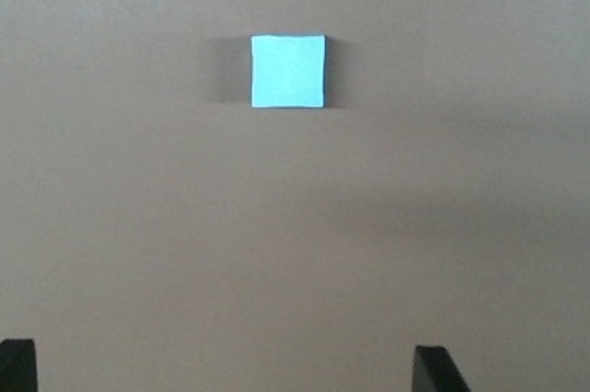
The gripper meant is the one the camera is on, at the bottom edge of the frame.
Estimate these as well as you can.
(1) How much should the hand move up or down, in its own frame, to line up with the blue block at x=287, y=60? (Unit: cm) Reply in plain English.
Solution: For the arm to point straight at the blue block at x=287, y=60, its up/down shift in the gripper frame is 9.6 cm up.
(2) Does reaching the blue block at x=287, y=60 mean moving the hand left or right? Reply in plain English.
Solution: For alignment with the blue block at x=287, y=60, the direction of travel is right.
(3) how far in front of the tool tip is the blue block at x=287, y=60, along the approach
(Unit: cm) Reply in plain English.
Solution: Measured along the approach axis, the fingertips are short of the blue block at x=287, y=60 by 37.7 cm.
